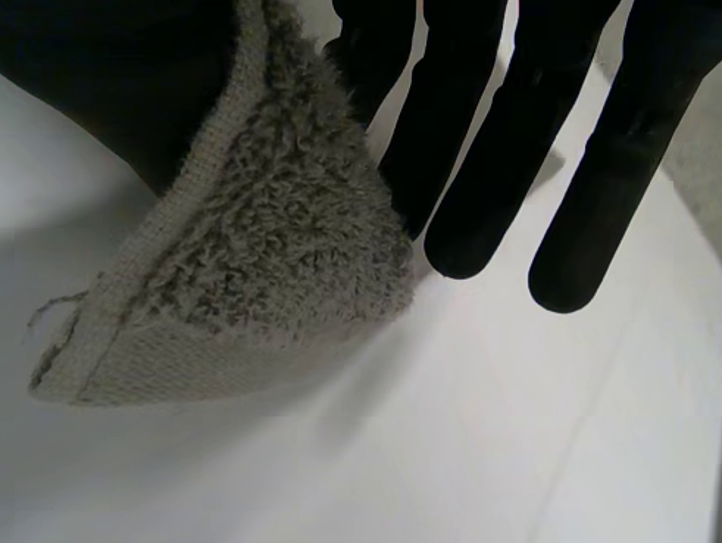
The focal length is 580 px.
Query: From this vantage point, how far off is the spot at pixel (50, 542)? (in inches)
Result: 5.3
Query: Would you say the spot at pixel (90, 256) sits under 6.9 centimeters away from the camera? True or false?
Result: False
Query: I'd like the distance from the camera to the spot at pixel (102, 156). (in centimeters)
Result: 18.7
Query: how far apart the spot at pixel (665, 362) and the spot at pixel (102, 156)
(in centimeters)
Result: 37.8
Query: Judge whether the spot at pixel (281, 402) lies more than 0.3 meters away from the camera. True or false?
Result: False
